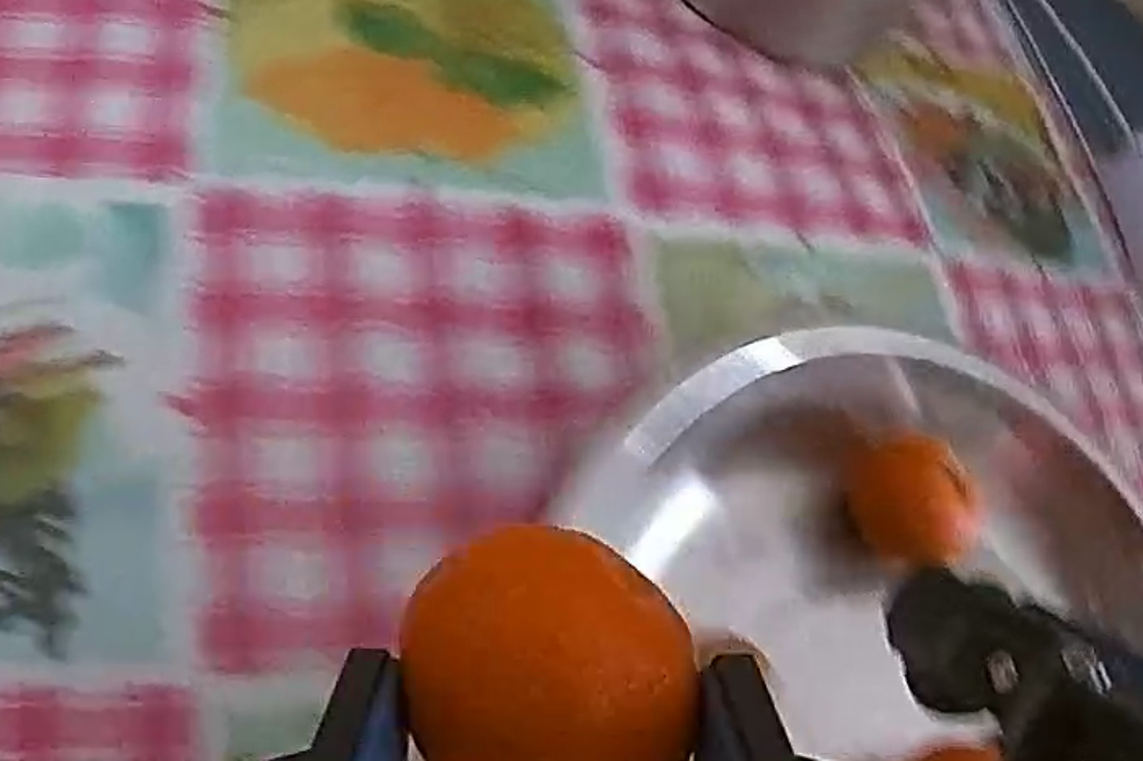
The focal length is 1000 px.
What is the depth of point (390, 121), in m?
0.267
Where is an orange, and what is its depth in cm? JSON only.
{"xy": [551, 690], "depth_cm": 11.1}
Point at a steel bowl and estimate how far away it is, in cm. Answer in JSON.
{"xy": [714, 491], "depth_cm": 24.7}
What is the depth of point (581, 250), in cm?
27.2
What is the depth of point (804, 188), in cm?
31.6
